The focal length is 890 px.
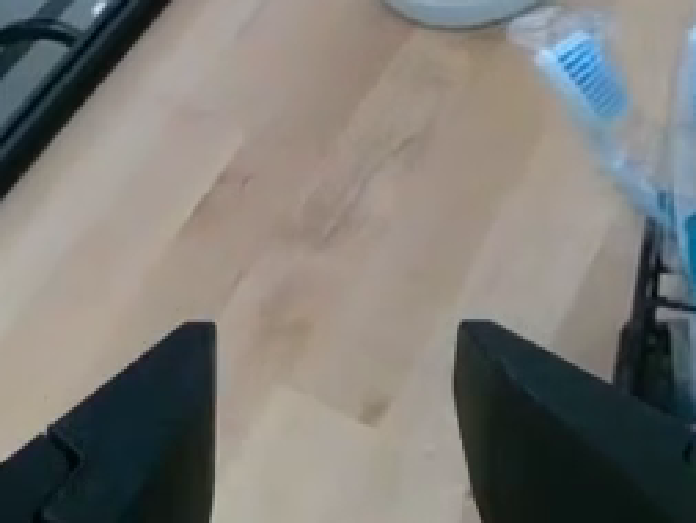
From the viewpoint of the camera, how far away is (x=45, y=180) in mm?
481

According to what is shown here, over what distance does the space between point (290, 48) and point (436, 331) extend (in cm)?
19.9

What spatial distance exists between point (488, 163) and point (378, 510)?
0.172 m

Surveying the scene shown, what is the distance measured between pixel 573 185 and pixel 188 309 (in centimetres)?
18.7

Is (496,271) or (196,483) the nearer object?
(196,483)

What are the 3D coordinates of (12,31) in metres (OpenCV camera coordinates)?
(-0.579, -0.395, 1.456)

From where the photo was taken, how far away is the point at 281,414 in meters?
0.383

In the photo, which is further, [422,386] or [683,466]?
[422,386]

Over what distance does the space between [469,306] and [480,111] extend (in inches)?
4.34

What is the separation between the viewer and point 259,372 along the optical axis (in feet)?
1.298

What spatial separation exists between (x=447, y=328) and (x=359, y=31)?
192 mm

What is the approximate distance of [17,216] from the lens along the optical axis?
0.472m

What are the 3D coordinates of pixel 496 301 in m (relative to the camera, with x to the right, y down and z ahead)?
(0.062, 0.016, 0.395)

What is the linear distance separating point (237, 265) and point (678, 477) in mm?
367

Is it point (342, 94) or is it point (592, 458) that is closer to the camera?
point (592, 458)

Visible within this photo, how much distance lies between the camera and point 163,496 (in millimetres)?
75

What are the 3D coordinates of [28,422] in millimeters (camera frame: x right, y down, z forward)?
(-148, 74, 404)

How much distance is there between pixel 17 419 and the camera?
40.4 centimetres

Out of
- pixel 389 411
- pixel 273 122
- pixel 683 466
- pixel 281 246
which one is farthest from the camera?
pixel 273 122

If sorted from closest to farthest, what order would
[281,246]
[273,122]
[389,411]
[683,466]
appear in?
[683,466], [389,411], [281,246], [273,122]

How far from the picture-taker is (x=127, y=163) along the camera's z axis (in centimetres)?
47.7

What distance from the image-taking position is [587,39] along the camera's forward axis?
9.17 inches

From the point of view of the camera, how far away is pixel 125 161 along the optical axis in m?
0.477
